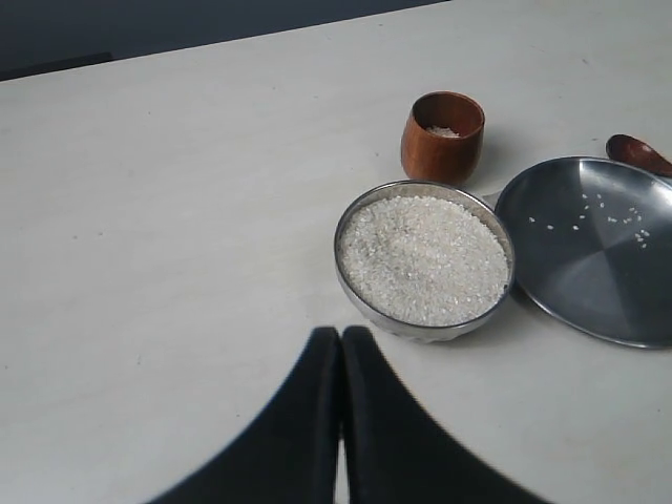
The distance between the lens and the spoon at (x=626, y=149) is five hundred thirty-seven millimetres.
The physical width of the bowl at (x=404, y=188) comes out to one hundred thirty-six millimetres.
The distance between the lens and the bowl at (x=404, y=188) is four hundred forty-two millimetres.
